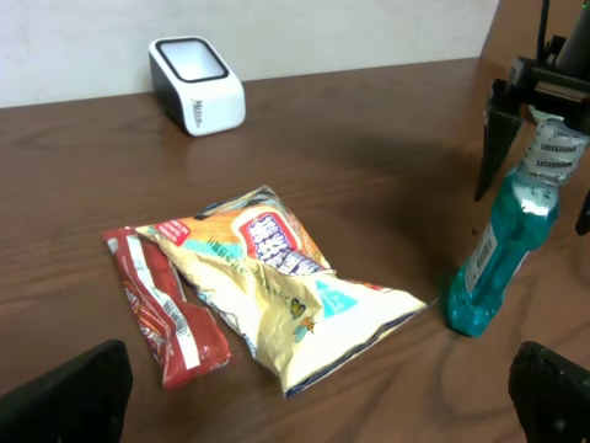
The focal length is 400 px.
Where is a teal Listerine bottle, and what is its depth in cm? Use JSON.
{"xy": [524, 215], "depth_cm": 25.3}
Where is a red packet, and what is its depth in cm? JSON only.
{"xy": [176, 324], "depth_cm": 26.5}
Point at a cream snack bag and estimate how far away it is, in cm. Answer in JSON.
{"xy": [310, 318], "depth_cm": 24.4}
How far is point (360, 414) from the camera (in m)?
0.268
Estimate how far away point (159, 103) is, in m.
0.577
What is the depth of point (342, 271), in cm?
36.9
